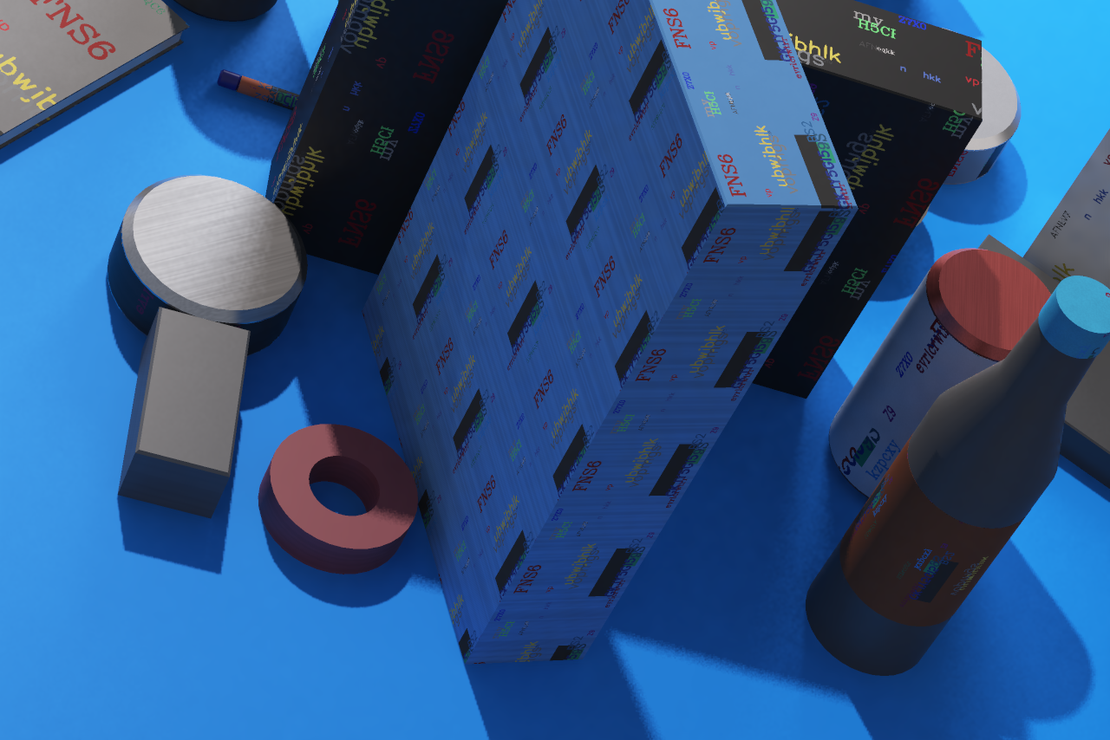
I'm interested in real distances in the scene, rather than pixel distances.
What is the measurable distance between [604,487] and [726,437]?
9.01 inches

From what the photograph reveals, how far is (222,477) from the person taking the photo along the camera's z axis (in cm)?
152.4

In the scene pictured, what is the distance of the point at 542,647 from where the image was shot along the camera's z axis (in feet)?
5.085

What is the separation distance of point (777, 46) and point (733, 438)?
0.332 m

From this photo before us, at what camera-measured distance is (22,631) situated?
4.853ft

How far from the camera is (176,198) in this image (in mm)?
1607

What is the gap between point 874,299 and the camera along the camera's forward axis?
1769 millimetres

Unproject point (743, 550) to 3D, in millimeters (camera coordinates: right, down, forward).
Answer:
(86, 82, 1639)

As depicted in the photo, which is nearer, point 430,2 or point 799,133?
point 799,133

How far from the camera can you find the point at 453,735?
152.0 cm

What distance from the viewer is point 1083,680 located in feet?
5.445

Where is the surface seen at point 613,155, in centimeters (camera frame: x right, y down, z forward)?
(2.3, -8.4, 140.9)

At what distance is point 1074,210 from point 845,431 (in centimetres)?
18.8

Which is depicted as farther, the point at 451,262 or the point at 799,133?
the point at 451,262

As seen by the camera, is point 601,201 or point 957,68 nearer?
point 601,201

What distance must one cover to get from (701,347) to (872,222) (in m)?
0.246

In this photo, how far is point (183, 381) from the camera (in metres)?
1.546
